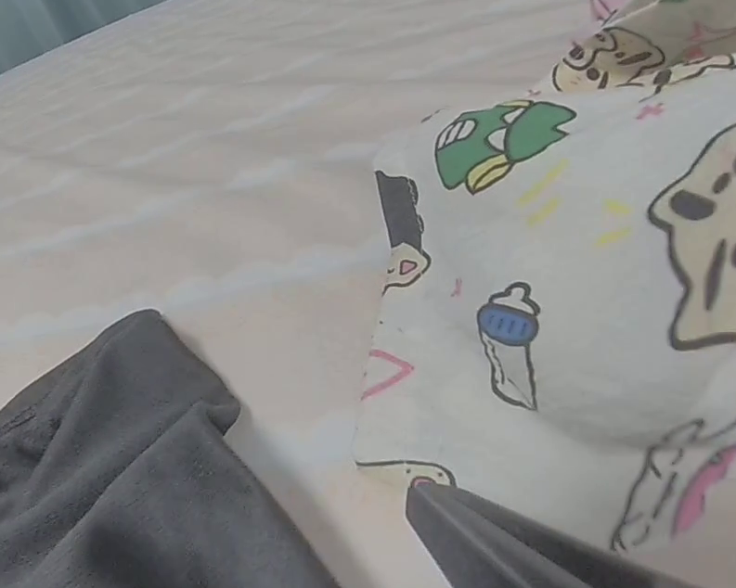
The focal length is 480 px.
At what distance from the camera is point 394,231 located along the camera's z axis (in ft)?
0.62

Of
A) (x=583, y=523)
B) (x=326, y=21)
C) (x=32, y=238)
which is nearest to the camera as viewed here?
(x=583, y=523)

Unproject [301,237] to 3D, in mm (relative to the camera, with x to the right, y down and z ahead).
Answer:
(-28, -24, 207)

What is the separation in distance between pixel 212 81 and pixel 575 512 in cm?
38.9

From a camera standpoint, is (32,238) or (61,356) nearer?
(61,356)

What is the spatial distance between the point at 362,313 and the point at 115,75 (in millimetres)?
491

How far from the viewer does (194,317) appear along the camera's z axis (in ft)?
0.60

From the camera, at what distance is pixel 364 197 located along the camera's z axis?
0.22 meters

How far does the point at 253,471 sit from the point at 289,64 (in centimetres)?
32.4

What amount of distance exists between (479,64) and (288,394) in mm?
235

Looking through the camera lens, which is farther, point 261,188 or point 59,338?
point 261,188

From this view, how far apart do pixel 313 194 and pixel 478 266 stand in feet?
0.36

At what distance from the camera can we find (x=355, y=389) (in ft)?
0.50

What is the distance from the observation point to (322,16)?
17.26 inches

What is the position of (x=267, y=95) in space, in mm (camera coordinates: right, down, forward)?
(-65, -141, 323)

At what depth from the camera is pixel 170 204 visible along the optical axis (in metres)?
0.25

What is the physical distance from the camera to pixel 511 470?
124mm

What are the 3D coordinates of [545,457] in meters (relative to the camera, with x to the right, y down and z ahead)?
(0.046, 0.040, 0.123)

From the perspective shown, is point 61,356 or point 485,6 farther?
point 485,6

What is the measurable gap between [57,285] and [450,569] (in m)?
0.22

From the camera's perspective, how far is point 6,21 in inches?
39.35

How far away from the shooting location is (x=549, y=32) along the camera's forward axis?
30.0 cm

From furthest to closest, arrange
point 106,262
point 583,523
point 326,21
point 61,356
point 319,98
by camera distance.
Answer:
point 326,21
point 319,98
point 106,262
point 61,356
point 583,523
